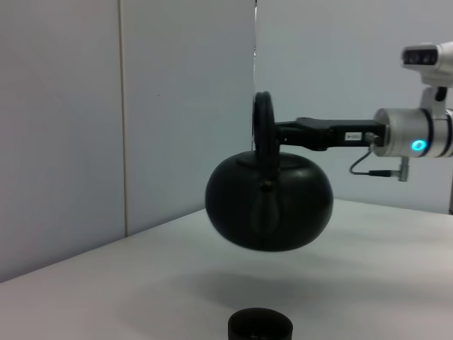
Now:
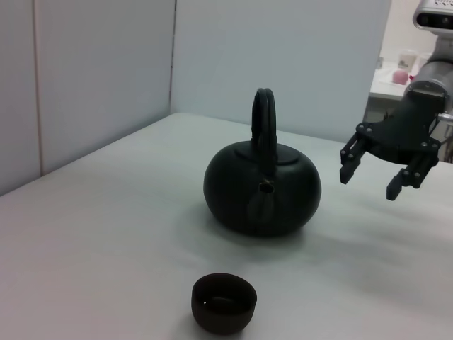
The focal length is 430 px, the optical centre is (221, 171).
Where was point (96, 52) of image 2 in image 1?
[177, 132]
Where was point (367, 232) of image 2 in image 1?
[440, 290]
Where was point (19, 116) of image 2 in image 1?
[107, 183]
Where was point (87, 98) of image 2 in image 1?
[169, 171]
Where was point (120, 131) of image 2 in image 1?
[201, 204]
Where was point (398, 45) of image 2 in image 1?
out of view
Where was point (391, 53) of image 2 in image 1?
out of view
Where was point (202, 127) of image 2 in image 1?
hidden
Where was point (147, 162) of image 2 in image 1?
hidden
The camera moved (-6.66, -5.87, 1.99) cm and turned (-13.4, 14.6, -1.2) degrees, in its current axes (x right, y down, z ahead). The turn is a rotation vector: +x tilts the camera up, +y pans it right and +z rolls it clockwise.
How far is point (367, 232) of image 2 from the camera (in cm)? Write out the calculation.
In image 1: (440, 290)
Lens distortion: small
With the camera's turn undone = (440, 290) rotated by (13.4, -14.6, 1.2) degrees = (309, 183)
Disparity in x = 309 − 367 = -58 px
Pixels from centre = 309 − 221 = 88 px
Depth = (focal length × move right − pixels from centre × move ahead) / disparity = (430 × (-6.66) − 88 × 1.99) / (-58) = (-2863.8 − 175.12) / (-58) = -3038.92 / (-58) = 52.4 cm
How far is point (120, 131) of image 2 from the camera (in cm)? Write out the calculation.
In image 1: (201, 204)
Lens distortion: small
With the camera's turn undone = (201, 204) rotated by (13.4, -14.6, 1.2) degrees = (86, 100)
Disparity in x = 86 − 120 = -34 px
Pixels from centre = 86 − 221 = -135 px
Depth = (focal length × move right − pixels from centre × move ahead) / disparity = (430 × (-6.66) − (-135) × 1.99) / (-34) = (-2863.8 − (-268.65)) / (-34) = -2595.15 / (-34) = 76.3 cm
